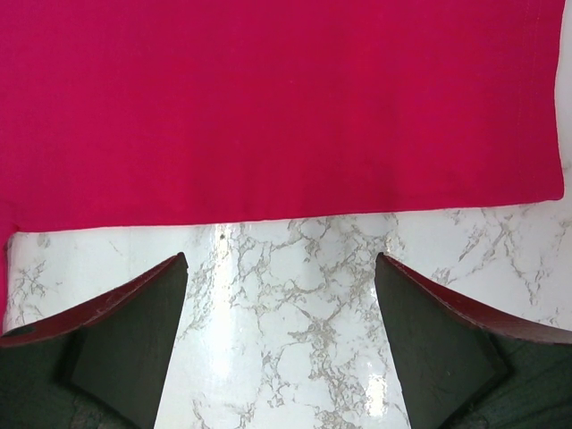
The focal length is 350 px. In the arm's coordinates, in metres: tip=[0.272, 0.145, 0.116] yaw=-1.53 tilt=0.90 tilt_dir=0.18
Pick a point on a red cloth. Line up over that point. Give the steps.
Red cloth: at (173, 112)
Where the gripper would land: (306, 247)
Error right in the picture ~ -0.100 m
Error up in the picture ~ 0.101 m
Picture right, in the arm's axes = (cos(yaw), sin(yaw)) = (cos(-1.53), sin(-1.53)) = (0.041, -0.999)
Picture up, in the arm's axes = (-sin(yaw), cos(yaw)) = (0.999, 0.041)
Move = error right * picture right + error up * picture up = -0.100 * (0.041, -0.999) + 0.101 * (0.999, 0.041) = (0.097, 0.104) m
New position = tip + move = (0.272, 0.145) + (0.097, 0.104) = (0.369, 0.249) m
Distance to move = sqrt(0.097**2 + 0.104**2) = 0.142 m
Lined up before the move (within 0.02 m)? 0.142 >= 0.02, so no
